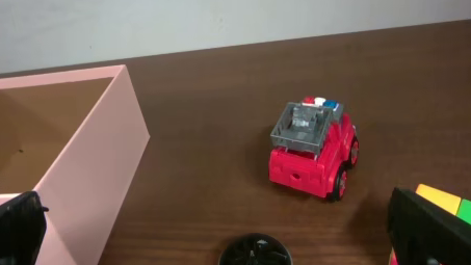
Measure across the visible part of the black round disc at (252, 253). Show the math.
Physical size ≈ 4.8 cm
Endpoints: (221, 253), (289, 253)
Size in pixels = 289 − 221 = 68 px
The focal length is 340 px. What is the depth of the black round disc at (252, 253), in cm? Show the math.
Distance = focal length × physical size / size in pixels = 340 × 4.8 / 68 = 24.0 cm
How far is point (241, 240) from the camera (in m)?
0.250
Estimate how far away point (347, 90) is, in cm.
43.4
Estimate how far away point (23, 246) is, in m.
0.085
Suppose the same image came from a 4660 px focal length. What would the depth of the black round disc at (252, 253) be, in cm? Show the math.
Distance = focal length × physical size / size in pixels = 4660 × 4.8 / 68 = 328.9 cm
